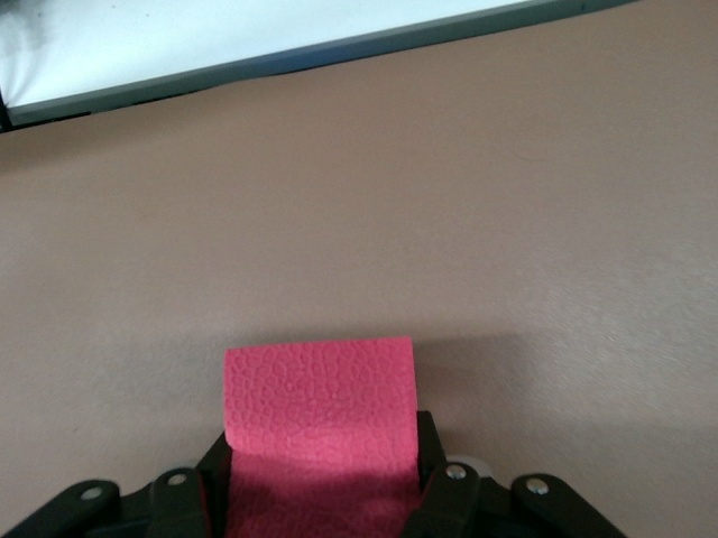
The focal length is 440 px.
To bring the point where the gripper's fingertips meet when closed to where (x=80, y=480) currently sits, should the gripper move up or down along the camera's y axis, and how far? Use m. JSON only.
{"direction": "down", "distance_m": 0.048}

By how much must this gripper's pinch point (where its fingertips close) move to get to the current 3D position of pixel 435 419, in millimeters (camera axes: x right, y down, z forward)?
(43, 4, 22)

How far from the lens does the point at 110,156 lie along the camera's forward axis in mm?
255

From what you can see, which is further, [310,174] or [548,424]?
[310,174]

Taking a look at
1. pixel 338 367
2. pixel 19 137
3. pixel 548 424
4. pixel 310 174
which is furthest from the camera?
pixel 19 137

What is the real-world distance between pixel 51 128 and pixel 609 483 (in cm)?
35.5

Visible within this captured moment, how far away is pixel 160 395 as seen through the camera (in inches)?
8.62

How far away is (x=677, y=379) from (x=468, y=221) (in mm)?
103

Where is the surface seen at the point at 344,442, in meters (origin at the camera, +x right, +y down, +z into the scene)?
(-0.005, 0.049, 0.123)

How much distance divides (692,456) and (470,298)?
0.328 feet

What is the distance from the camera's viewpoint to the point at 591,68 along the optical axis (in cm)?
19.7

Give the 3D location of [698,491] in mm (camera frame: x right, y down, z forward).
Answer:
(124, 82, 159)

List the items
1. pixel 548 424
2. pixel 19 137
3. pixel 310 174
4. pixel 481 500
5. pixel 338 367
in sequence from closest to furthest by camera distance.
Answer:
pixel 481 500
pixel 338 367
pixel 548 424
pixel 310 174
pixel 19 137

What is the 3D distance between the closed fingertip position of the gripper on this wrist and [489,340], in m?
0.076

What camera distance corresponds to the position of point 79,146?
0.862ft

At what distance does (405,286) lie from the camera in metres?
0.199

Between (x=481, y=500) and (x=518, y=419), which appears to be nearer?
(x=481, y=500)

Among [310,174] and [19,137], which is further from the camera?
[19,137]

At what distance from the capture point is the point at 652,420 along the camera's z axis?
0.547 feet

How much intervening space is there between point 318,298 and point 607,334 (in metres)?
0.126

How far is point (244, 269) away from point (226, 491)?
0.118 metres

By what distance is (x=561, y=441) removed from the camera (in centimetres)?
17.3

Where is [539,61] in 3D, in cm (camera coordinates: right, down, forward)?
(8.4, -9.9, 20.3)

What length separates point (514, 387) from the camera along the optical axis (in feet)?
0.593

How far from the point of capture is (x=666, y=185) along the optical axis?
18.1 centimetres

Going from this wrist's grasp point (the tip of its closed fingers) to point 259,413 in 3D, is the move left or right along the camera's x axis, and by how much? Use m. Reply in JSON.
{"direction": "left", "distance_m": 0.020}
